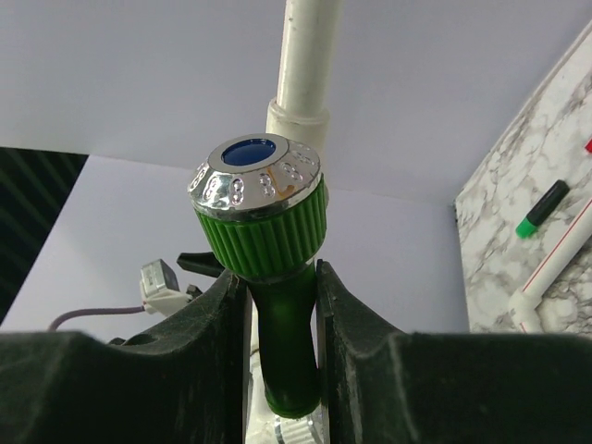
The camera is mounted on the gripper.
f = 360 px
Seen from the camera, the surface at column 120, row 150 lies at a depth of 88.6 centimeters.
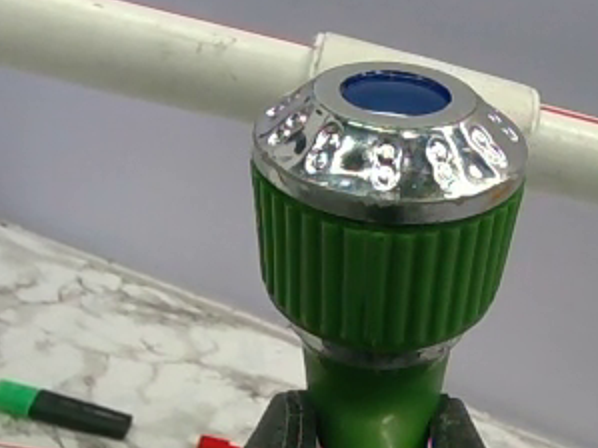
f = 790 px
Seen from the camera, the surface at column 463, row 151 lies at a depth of 10.1 centimeters.
